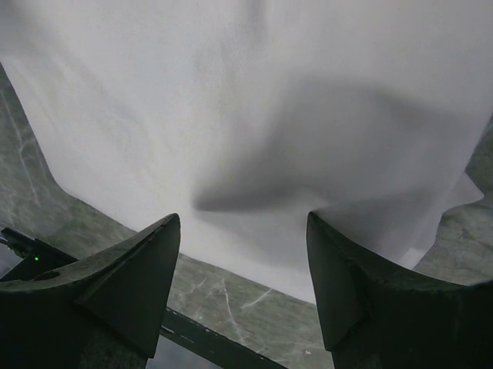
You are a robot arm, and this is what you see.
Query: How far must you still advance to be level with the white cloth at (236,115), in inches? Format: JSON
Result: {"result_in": 1.2}
